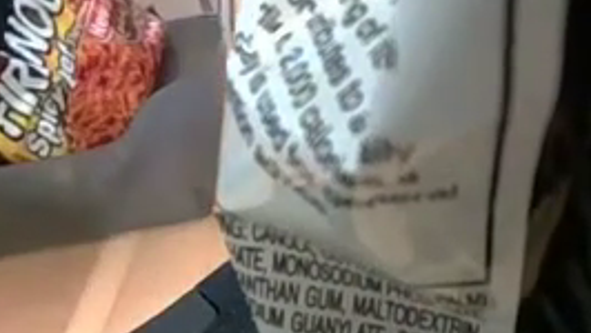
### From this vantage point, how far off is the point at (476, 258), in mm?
About 62 mm.

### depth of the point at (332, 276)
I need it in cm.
About 6.5 cm.

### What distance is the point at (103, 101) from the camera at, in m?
About 0.296 m.

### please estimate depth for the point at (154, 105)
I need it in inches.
About 9.4 in.

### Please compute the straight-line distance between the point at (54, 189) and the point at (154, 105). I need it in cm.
About 5.6 cm.

